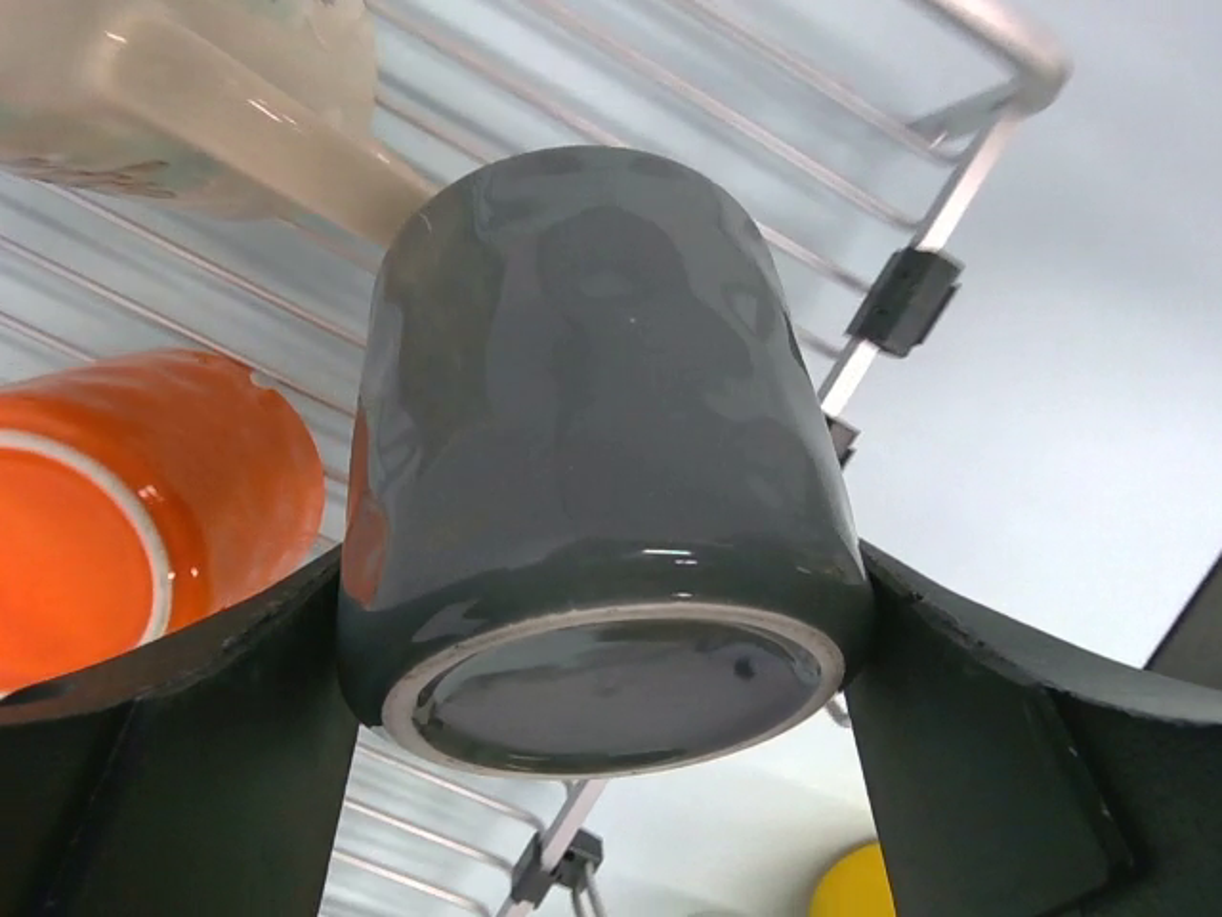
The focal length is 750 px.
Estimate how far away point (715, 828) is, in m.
0.350
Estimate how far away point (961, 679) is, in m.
0.085
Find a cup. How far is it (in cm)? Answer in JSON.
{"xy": [210, 106], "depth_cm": 14.6}
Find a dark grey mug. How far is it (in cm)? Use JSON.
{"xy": [604, 577], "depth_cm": 9.3}
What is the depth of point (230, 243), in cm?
27.0
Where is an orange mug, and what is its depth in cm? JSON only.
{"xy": [163, 476], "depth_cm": 17.3}
